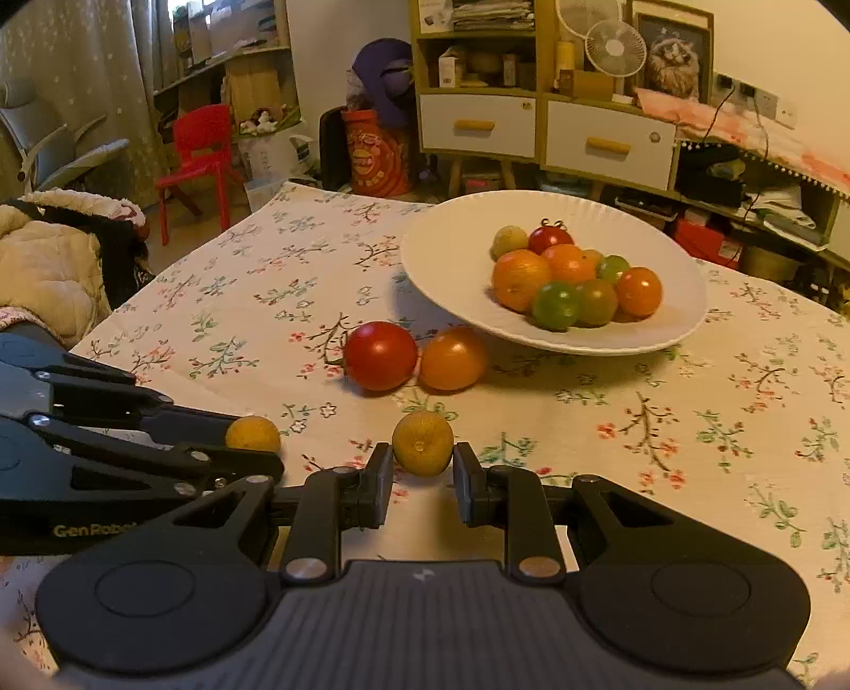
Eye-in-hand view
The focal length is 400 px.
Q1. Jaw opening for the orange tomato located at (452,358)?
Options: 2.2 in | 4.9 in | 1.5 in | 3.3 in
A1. 1.5 in

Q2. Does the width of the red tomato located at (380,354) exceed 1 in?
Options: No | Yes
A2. Yes

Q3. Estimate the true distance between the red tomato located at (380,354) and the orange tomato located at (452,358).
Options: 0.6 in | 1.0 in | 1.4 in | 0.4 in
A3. 1.4 in

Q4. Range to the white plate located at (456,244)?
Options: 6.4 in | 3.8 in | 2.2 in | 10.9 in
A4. 10.9 in

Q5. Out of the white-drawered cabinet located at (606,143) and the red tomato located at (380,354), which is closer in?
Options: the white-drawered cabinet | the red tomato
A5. the red tomato

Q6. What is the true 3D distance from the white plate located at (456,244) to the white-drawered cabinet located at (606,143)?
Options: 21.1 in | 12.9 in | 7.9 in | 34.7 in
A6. 34.7 in

